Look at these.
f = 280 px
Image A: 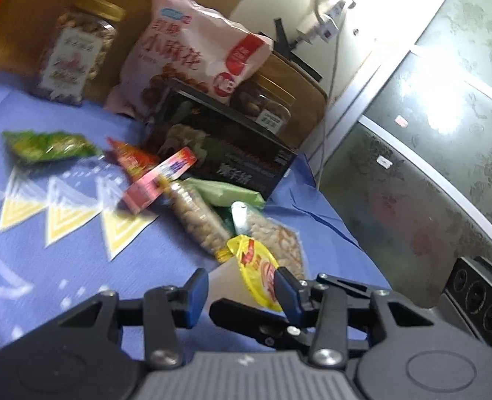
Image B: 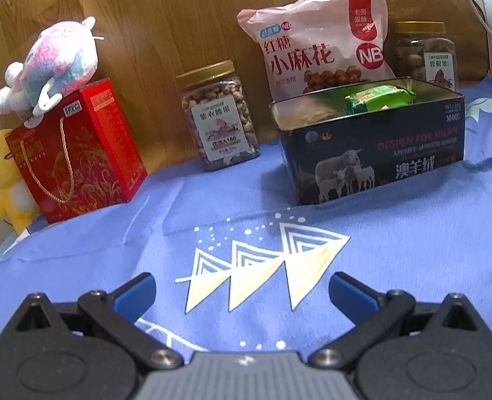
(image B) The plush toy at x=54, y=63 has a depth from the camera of 28.4 centimetres.
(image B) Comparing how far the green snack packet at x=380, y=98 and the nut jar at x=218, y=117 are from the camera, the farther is the nut jar.
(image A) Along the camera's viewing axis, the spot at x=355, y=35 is 60.7 centimetres out.
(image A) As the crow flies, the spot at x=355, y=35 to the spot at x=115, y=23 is 59.7 centimetres.
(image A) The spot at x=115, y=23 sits 30.1 centimetres from the camera.
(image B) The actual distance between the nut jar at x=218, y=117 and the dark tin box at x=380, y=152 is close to 23.5 centimetres.
